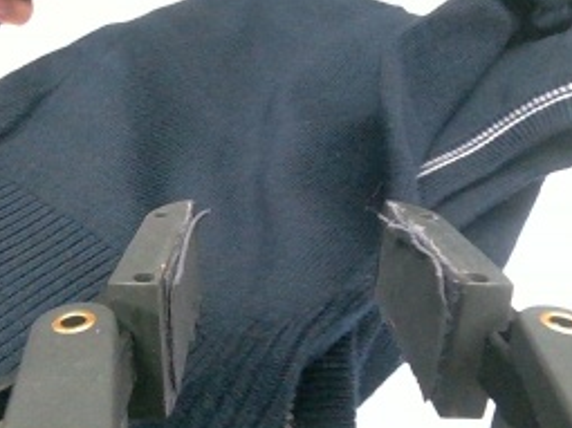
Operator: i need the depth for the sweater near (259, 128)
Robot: Around 23.4 cm
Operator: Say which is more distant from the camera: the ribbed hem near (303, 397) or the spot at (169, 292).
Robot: The ribbed hem near (303, 397)
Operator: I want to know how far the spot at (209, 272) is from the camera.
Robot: Around 17.4 cm
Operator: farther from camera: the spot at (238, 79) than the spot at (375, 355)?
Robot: Yes
